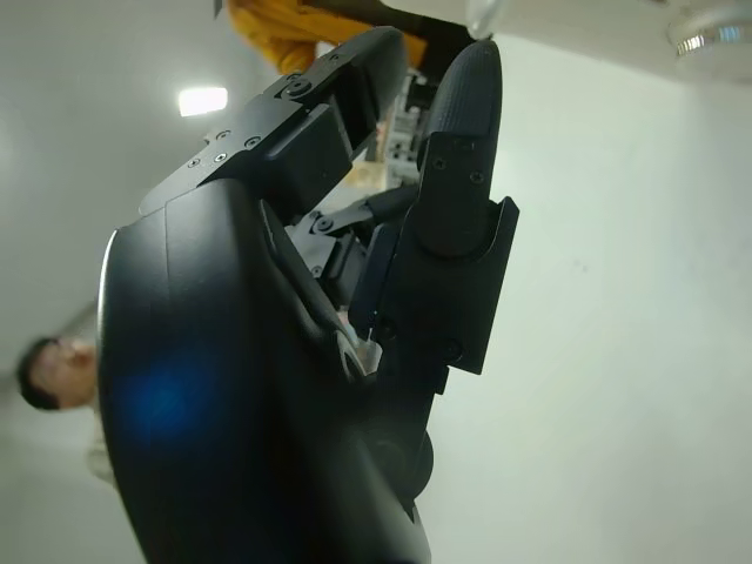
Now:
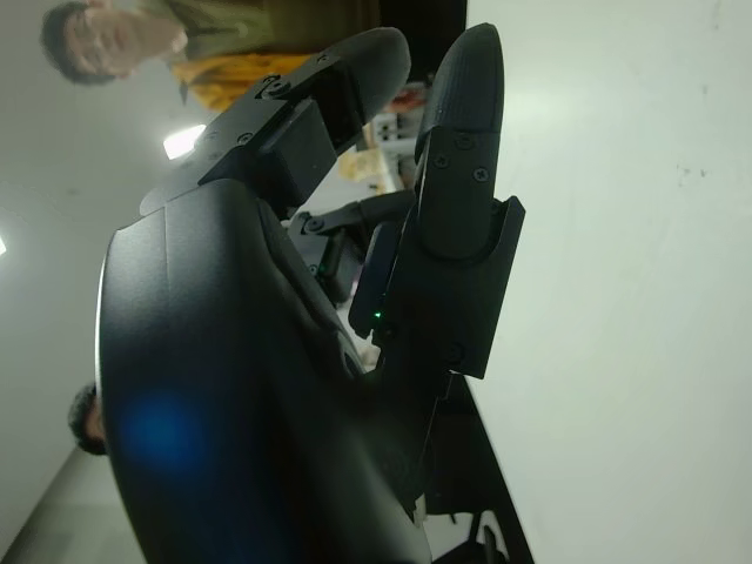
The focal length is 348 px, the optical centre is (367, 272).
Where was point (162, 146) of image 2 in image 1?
[177, 99]
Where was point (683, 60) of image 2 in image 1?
[596, 178]
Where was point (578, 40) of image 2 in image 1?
[541, 134]
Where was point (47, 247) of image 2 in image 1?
[29, 168]
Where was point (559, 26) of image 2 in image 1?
[532, 117]
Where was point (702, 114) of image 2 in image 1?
[597, 223]
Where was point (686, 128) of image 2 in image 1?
[586, 231]
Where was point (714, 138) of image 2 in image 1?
[600, 244]
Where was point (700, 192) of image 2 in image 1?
[583, 282]
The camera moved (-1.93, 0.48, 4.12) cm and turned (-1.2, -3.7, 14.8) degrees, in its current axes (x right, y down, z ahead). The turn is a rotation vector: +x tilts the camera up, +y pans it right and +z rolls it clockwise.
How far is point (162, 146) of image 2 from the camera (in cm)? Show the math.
In image 1: (177, 99)
Lens distortion: small
Corrected for the turn = (177, 99) rotated by (1.2, 3.7, -14.8) degrees = (166, 147)
Parallax in x = 166 - 162 = 4 px, too small to triangulate
Depth ~ 229.0 cm
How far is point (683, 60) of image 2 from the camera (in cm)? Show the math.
In image 1: (596, 178)
Lens distortion: too large to triangulate
Depth ~ 17.1 cm
